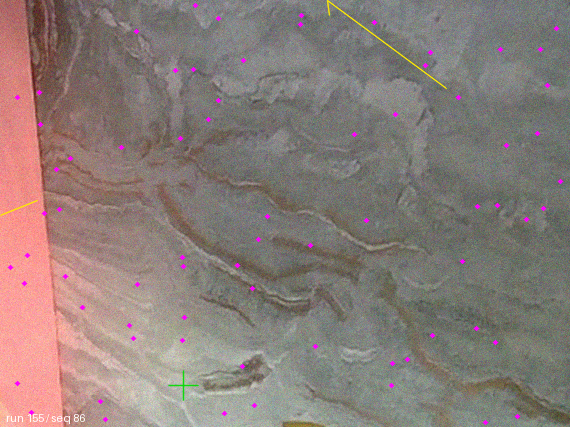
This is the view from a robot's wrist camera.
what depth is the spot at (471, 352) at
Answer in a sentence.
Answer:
It's about 107 mm away.
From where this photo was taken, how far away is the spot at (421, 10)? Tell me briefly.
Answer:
Depth: 106 mm.
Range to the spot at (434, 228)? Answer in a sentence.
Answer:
The camera is 109 mm from the spot at (434, 228).
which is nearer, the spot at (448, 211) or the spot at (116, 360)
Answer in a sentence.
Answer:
The spot at (448, 211) is closer to the camera.
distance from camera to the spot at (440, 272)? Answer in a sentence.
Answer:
It's roughly 109 mm from the lens.
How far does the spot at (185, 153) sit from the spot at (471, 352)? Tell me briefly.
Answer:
Roughly 79 mm in a straight line.
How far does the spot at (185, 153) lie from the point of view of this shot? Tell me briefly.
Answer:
Estimated at 149 mm.
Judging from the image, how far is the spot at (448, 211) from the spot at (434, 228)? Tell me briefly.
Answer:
4 mm or so.
